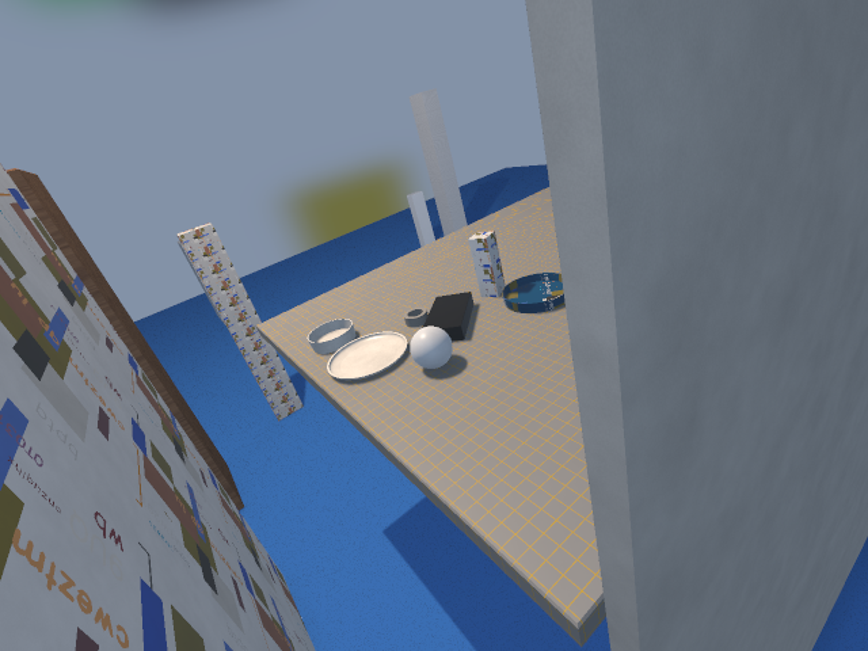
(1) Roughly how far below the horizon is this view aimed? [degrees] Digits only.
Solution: 26
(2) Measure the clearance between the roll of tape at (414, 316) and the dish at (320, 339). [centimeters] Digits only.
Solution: 10.4
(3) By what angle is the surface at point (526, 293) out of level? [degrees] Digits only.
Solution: 0
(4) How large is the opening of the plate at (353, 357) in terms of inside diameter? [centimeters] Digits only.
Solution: 14.0
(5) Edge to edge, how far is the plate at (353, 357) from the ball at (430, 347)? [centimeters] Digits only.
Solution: 3.8
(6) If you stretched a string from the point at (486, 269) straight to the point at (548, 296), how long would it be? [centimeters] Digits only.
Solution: 13.0
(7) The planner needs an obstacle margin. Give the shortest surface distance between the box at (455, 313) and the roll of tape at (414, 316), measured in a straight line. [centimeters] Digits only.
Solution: 1.3
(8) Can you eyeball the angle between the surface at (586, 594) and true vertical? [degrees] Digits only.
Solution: 90
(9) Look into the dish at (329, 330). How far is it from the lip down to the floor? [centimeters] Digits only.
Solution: 2.2
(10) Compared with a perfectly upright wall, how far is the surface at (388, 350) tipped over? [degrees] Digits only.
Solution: 89
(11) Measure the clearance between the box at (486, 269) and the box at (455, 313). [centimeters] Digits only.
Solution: 3.1
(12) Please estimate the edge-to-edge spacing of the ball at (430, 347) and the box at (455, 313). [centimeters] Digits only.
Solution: 3.5
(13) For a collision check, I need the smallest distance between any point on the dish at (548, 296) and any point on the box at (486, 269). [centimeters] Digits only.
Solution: 1.5
